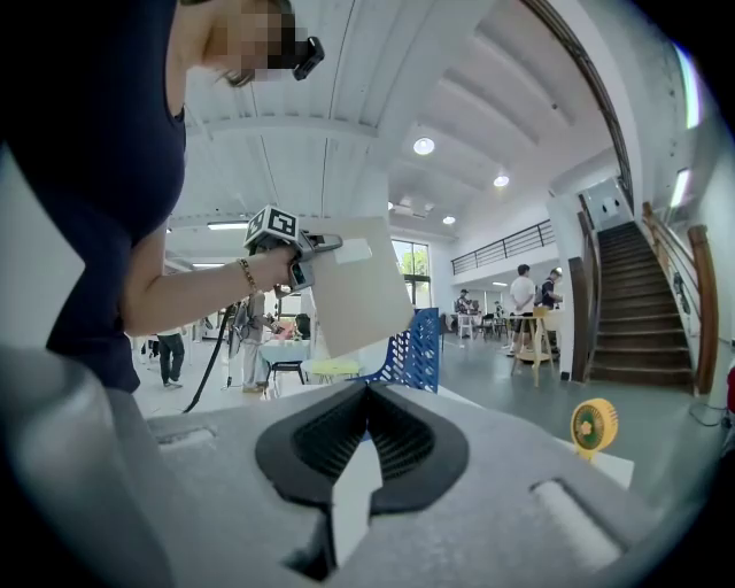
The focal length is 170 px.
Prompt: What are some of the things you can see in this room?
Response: A staircase, a small fan, a blue basket, tables and people.

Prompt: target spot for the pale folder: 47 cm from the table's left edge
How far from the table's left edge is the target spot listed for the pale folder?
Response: The listed target spot is 47 cm from the table's left edge.

Prompt: In this image, which is closer: the folder at column 351, row 287 or the spot at pixel column 278, row 152?
Response: Should be the folder at column 351, row 287.

Prompt: Which is closer to the camera if you compare the spot at pixel column 293, row 264 and the spot at pixel column 469, row 376?
Response: The spot at pixel column 293, row 264, by the look of it.

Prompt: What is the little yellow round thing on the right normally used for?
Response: It looks like a small fan, which is used to blow cool air.

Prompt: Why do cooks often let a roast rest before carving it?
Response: Resting lets the juices settle back through the meat so it stays moist when cut.

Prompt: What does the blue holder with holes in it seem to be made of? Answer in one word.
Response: Plastic.

Prompt: distance camera the spot at pixel column 337, row 247
Measure in metres.
Response: Roughly 0.38 meters.

